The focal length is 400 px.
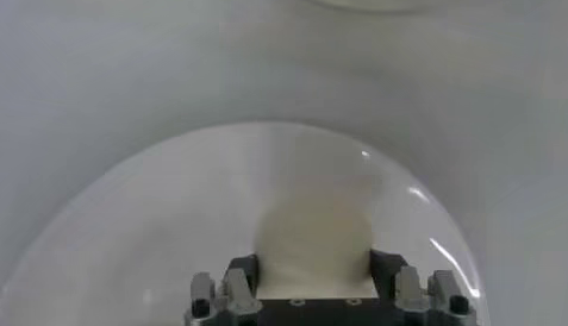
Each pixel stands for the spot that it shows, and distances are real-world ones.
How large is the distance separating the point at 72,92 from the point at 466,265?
283mm

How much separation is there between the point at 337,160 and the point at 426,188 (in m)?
0.08

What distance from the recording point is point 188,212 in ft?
0.82

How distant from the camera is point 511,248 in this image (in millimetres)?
304

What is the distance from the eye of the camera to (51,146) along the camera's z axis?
0.25 m

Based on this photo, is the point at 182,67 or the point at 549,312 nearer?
the point at 182,67

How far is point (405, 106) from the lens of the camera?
0.29m

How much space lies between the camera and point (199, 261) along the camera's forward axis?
25.5cm

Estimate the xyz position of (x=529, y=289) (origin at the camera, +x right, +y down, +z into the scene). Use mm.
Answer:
(198, 102, 307)

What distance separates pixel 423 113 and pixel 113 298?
0.25m

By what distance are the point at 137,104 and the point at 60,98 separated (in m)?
0.04

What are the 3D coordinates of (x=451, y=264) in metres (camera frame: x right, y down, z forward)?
(0.117, 0.071, 0.267)

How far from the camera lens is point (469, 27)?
0.989ft

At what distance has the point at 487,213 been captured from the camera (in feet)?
0.99

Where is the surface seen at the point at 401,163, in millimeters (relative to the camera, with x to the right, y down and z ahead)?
(87, 1, 289)

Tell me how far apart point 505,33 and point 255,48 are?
0.20 metres

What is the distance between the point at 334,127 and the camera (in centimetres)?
28.0

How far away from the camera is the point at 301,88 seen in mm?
277

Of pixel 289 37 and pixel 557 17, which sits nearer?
pixel 289 37

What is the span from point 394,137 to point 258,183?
0.11 m

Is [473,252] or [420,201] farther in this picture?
[473,252]
